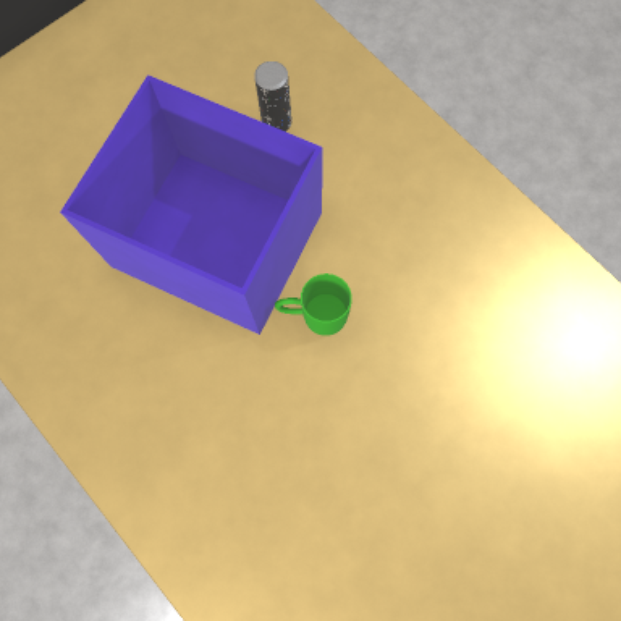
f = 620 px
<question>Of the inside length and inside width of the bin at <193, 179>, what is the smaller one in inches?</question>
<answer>8.7 inches.</answer>
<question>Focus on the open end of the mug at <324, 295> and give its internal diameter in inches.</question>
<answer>2.8 inches.</answer>
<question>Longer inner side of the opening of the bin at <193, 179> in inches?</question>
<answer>10.2 inches.</answer>
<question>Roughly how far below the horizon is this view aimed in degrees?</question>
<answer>74°.</answer>
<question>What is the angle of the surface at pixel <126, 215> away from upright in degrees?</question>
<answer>0°.</answer>
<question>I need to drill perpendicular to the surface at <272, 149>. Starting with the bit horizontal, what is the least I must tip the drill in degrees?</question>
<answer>0°.</answer>
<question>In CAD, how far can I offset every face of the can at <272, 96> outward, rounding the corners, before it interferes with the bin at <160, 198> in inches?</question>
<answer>3.8 inches.</answer>
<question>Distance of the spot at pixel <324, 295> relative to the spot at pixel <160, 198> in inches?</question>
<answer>12.8 inches.</answer>
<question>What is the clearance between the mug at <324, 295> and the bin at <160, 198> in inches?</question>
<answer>0.4 inches.</answer>
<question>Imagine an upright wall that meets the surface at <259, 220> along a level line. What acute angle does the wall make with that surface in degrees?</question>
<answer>90°.</answer>
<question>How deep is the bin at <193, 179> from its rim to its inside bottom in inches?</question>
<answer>7.9 inches.</answer>
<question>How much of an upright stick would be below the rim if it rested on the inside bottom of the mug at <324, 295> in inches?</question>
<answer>3.4 inches.</answer>
